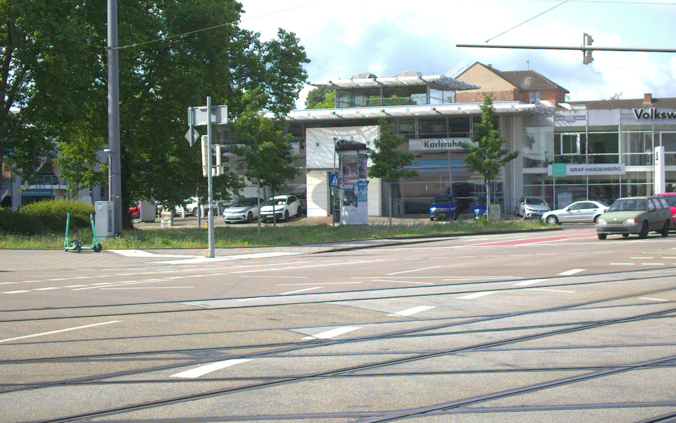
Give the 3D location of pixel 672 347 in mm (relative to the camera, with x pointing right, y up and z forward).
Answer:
(3347, -1347, 12323)

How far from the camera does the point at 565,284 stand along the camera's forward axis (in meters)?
21.3

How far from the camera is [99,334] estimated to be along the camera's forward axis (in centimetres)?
1448

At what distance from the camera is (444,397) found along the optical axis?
31.0 ft

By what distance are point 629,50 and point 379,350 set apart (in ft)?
82.5

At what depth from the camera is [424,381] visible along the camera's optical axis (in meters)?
10.1

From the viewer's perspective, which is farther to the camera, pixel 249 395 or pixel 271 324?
pixel 271 324

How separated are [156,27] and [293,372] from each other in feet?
138

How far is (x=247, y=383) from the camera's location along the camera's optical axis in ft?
33.8

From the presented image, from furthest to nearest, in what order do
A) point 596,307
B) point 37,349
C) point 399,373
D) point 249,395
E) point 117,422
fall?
point 596,307 > point 37,349 > point 399,373 > point 249,395 > point 117,422

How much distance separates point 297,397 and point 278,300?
956 cm

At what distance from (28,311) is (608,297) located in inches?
340

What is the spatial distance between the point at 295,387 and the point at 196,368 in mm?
1526

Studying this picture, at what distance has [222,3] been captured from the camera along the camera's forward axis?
65426 mm

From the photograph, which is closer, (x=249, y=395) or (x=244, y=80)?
(x=249, y=395)

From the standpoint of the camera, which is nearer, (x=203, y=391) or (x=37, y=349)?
(x=203, y=391)

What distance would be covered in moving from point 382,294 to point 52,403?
1081 cm

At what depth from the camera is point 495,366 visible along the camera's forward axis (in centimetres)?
1107

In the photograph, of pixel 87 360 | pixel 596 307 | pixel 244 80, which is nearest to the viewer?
pixel 87 360

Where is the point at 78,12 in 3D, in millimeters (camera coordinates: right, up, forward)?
(-10483, 7967, 49784)

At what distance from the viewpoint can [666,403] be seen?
9051 millimetres

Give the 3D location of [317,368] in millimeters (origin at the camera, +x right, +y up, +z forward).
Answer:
(-186, -1422, 11261)

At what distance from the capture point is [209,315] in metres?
16.6
